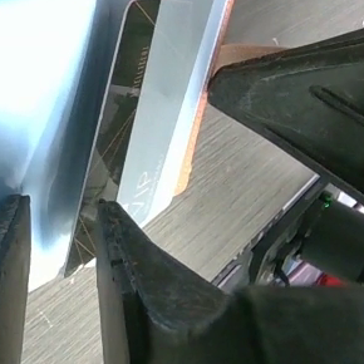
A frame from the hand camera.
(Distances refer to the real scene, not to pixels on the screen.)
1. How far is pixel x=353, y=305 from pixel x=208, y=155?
Approximately 23.3 cm.
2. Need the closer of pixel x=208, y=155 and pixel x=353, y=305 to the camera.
Pixel x=353, y=305.
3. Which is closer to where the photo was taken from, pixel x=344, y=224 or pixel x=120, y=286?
Pixel x=120, y=286.
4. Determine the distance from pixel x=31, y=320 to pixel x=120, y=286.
Approximately 12.5 cm.
